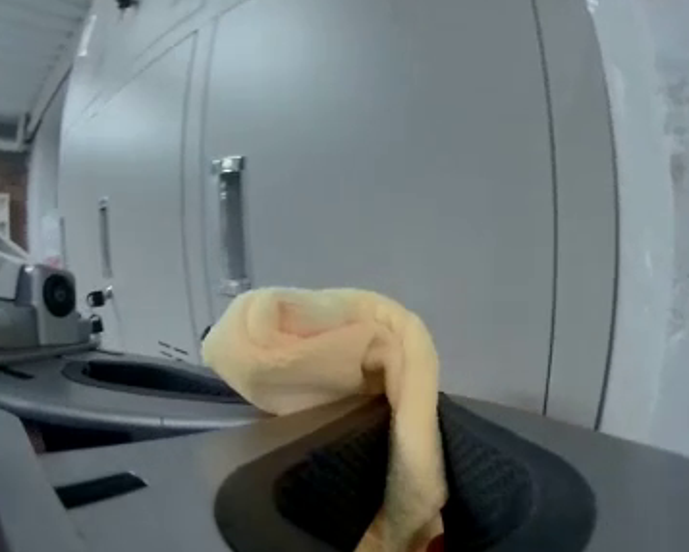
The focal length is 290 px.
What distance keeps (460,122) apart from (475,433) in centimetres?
14.2

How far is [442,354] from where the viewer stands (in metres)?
0.159

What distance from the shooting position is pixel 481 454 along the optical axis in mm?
71

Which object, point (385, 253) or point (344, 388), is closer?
point (344, 388)

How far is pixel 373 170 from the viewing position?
161 mm

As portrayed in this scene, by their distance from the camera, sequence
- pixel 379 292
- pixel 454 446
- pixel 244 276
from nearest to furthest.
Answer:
1. pixel 454 446
2. pixel 379 292
3. pixel 244 276

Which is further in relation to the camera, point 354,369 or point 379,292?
point 379,292

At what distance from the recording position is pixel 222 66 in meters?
0.213

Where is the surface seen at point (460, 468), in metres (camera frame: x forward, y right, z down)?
(0.081, 0.034, 0.063)

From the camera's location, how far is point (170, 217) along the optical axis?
27.0 cm

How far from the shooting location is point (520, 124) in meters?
0.117

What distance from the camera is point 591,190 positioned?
0.105 m

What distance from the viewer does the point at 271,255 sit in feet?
0.690

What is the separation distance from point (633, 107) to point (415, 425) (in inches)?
6.03

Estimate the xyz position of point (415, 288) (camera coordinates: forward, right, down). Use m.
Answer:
(0.161, 0.040, 0.007)

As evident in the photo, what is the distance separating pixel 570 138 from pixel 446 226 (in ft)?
0.260

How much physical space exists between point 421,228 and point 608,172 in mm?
102

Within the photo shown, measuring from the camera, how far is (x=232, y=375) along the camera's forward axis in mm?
100

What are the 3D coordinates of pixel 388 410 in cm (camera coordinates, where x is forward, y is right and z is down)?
(9.8, 1.4, 4.7)

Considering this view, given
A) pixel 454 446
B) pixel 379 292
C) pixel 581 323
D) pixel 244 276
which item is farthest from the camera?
pixel 244 276

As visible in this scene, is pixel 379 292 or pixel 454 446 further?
pixel 379 292

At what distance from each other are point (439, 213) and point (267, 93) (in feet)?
0.504

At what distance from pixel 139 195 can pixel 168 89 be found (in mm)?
117
